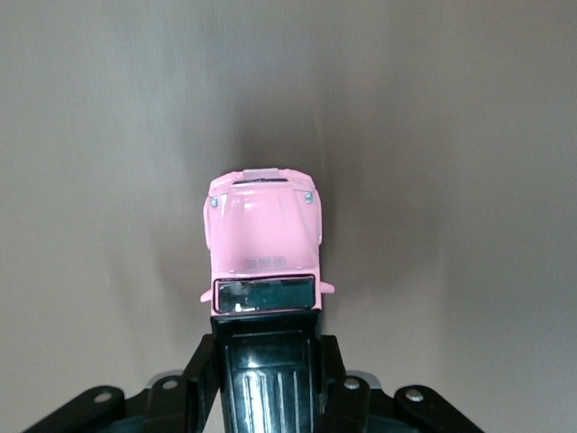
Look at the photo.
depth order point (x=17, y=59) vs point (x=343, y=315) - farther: point (x=343, y=315)
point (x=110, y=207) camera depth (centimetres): 16.6
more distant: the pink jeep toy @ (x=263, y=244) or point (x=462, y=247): point (x=462, y=247)
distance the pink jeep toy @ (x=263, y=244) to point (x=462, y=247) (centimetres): 11.4
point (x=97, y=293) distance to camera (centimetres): 17.8
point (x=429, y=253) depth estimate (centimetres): 18.6
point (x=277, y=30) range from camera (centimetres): 15.1
